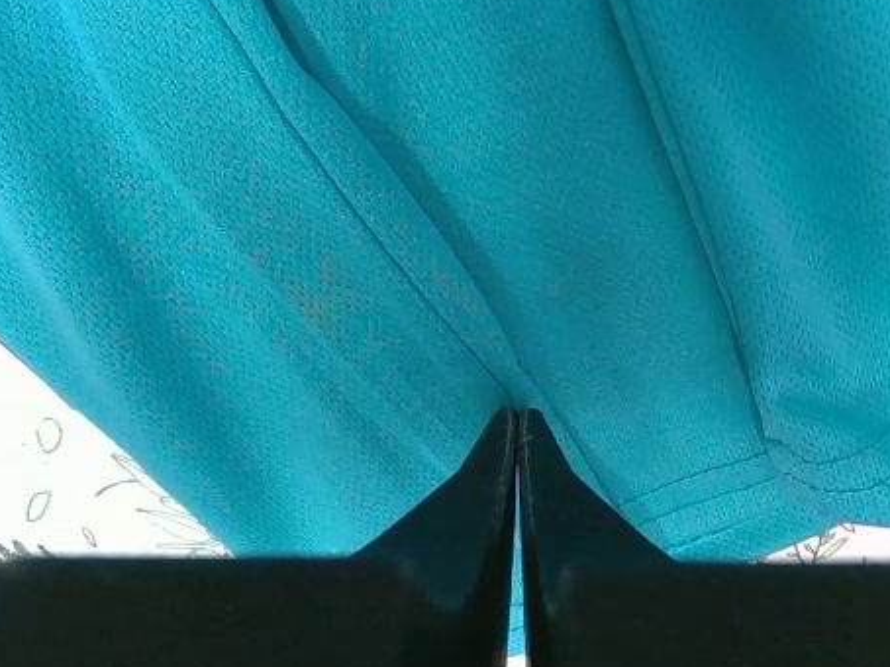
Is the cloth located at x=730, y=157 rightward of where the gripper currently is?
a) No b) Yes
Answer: b
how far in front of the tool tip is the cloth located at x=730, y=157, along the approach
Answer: 1.9 centimetres.
